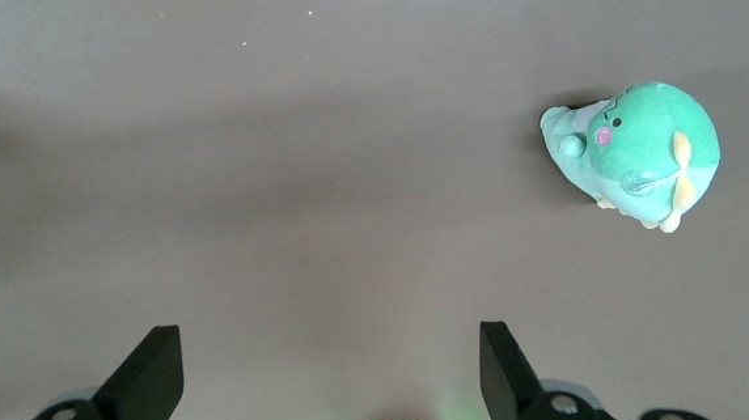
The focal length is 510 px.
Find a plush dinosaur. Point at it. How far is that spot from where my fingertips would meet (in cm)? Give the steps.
Where the fingertips would meet: pixel (331, 332), depth ≈ 16.4 cm
Plush dinosaur: pixel (639, 149), depth ≈ 42.6 cm
Ahead = object depth − fingertip depth = 42.6 − 16.4 = 26.2 cm
Right of the fingertips ≈ 24.3 cm
Down from the fingertips ≈ -5.9 cm
Straight-line distance = √(ahead² + right² + down²) = √(26.2² + 24.3² + (-5.9)²) = 36.2 cm
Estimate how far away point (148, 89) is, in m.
0.598
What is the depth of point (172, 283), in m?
0.662
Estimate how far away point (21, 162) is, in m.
0.627
